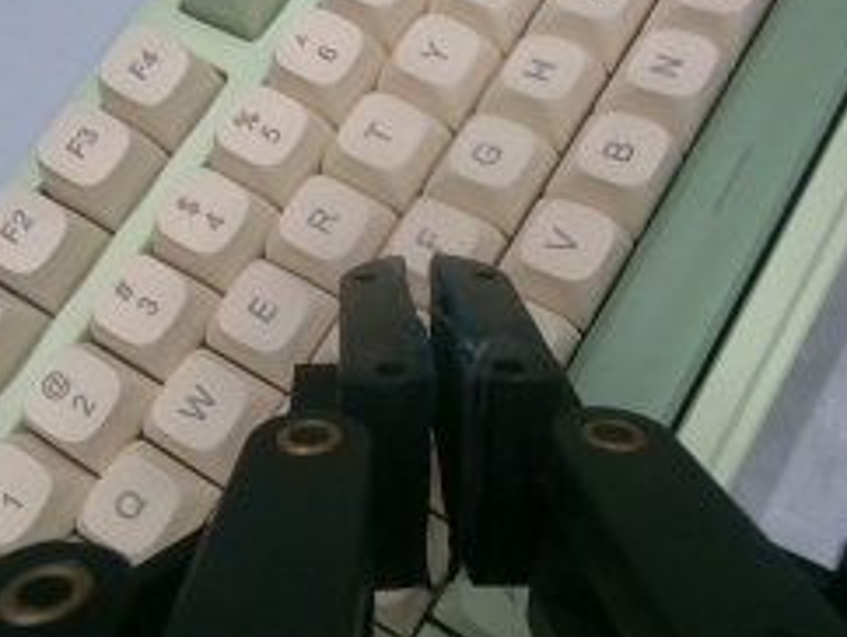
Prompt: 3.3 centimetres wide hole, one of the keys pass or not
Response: Yep

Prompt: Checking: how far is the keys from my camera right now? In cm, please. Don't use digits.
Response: Thirteen centimetres

